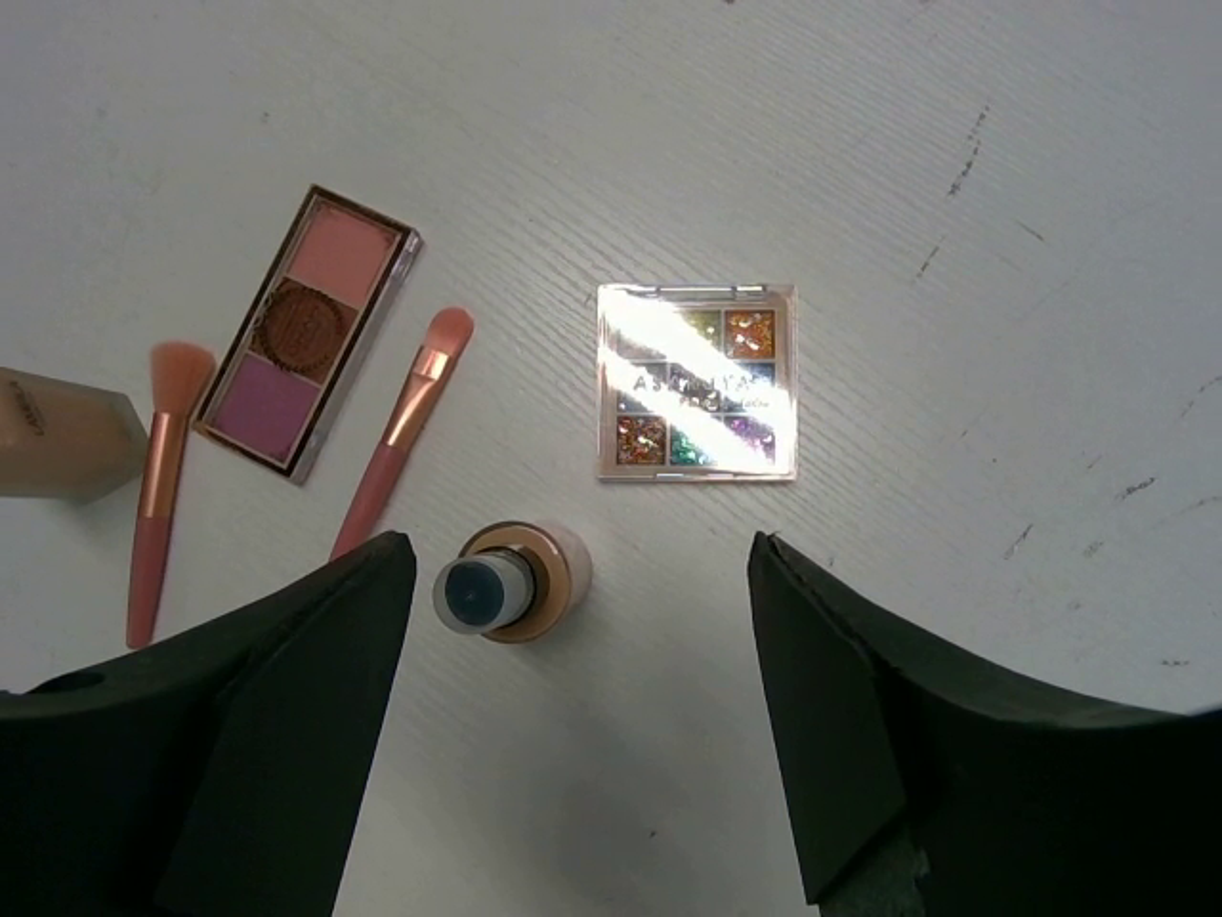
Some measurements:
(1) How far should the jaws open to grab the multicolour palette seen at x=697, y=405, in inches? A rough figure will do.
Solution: About 3 in.
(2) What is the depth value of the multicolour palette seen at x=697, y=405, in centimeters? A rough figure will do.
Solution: About 27 cm.
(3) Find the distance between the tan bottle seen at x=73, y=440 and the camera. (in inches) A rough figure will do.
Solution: About 10 in.
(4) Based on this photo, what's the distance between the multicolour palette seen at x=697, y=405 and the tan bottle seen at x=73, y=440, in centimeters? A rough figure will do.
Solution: About 22 cm.
